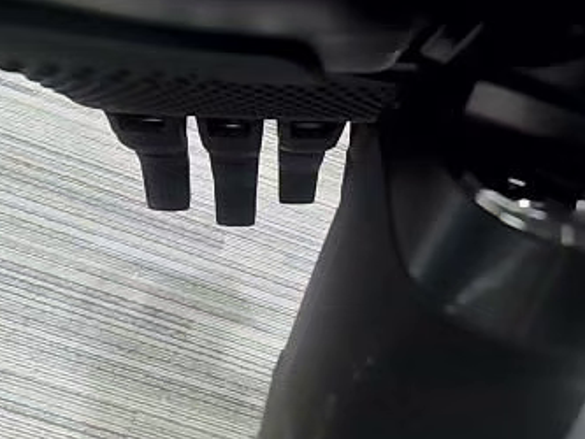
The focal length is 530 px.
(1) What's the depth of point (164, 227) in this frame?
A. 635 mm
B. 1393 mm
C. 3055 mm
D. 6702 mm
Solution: A
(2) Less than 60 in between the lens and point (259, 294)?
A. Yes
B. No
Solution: A
